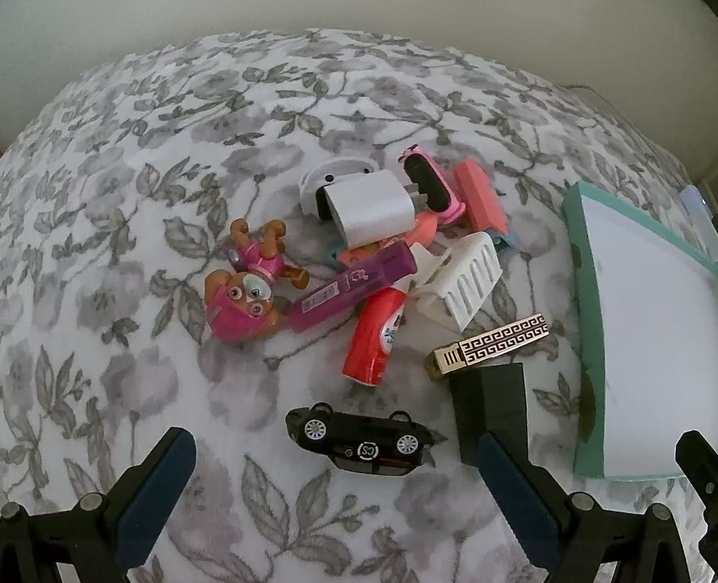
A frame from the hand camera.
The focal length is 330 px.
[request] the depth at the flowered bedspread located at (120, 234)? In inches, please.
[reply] 8.8
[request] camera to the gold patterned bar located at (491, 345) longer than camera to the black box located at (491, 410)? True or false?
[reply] True.
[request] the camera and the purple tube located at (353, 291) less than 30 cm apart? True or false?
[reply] True.
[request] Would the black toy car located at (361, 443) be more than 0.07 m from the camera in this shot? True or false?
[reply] True.
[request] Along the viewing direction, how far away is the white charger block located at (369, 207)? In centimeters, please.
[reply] 17.9
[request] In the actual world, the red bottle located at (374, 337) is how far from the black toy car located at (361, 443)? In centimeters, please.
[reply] 5.3
